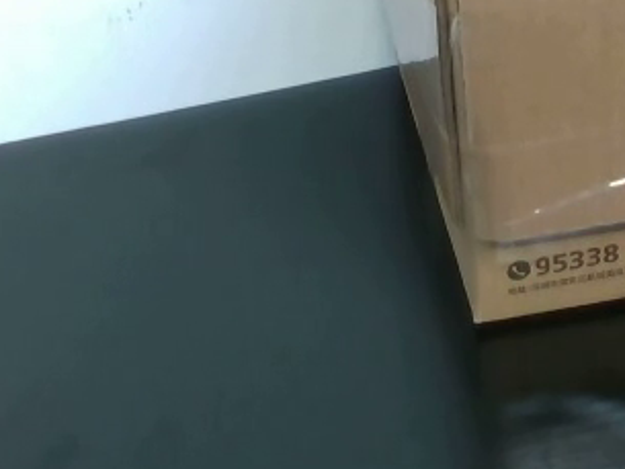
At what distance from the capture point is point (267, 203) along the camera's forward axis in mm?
566

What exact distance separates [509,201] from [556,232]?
0.024m

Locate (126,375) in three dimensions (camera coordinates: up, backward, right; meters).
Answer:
(-0.056, -0.483, -0.074)

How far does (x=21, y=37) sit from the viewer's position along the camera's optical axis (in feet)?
2.054

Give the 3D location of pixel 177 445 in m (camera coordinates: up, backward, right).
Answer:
(-0.077, -0.447, -0.050)

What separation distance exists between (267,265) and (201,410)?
0.294 ft

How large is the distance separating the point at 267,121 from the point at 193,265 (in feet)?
0.377

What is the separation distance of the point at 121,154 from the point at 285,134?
0.272 ft

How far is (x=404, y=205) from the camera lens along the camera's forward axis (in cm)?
54.8

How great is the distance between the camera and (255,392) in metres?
0.464

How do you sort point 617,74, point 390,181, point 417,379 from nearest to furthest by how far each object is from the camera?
point 617,74, point 417,379, point 390,181

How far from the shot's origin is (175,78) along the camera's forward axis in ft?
2.121

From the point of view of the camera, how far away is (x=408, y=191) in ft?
1.824

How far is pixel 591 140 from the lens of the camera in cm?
42.1

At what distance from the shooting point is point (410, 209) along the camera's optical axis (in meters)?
0.544

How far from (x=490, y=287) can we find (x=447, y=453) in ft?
0.225

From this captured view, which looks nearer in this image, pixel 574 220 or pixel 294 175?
pixel 574 220

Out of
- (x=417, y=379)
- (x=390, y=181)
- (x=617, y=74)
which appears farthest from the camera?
(x=390, y=181)

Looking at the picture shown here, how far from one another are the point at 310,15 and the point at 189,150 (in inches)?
3.65

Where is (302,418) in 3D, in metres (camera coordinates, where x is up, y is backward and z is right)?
(-0.067, -0.449, -0.004)

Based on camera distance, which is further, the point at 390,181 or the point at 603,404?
the point at 390,181

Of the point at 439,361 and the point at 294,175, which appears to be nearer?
the point at 439,361

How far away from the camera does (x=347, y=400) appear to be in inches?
17.84
